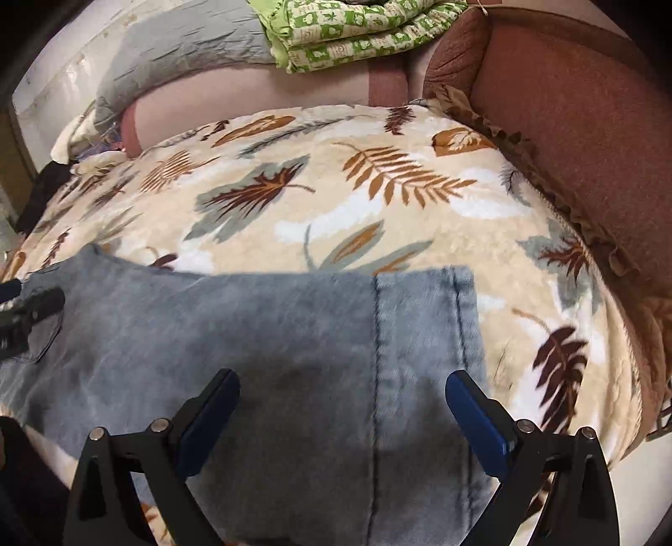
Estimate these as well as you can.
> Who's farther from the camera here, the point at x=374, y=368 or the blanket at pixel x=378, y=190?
The blanket at pixel x=378, y=190.
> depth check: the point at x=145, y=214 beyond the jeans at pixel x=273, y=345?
Yes.
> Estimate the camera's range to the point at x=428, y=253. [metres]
0.204 m.
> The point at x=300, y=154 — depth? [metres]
0.313 m.
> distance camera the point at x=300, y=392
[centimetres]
13.4 cm.
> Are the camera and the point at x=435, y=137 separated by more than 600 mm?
No.
